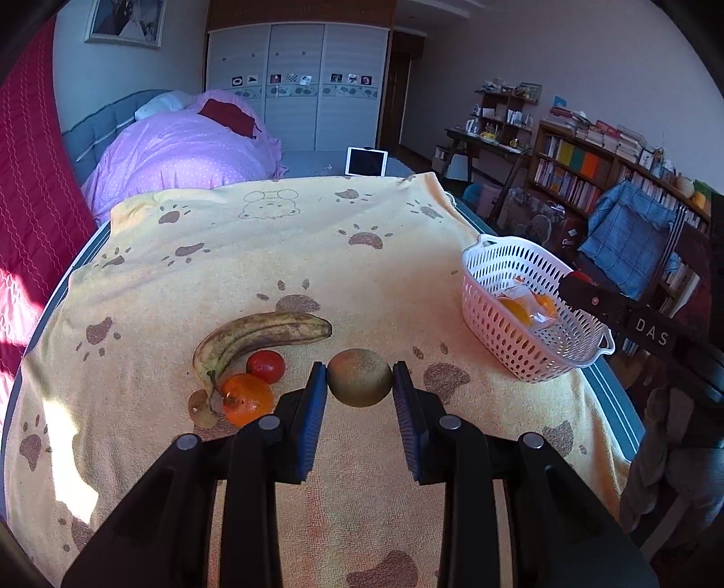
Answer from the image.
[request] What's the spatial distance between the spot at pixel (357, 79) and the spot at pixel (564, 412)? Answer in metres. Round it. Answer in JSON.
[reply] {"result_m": 3.93}
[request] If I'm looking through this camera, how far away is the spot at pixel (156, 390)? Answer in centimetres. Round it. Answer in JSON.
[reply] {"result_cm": 18}
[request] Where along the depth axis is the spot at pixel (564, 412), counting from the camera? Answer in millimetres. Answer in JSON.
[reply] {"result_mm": 203}
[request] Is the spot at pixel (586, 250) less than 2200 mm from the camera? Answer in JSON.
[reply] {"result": true}
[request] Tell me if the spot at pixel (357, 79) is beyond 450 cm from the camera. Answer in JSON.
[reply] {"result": false}
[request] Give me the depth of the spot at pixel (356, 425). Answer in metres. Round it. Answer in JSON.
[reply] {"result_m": 0.19}
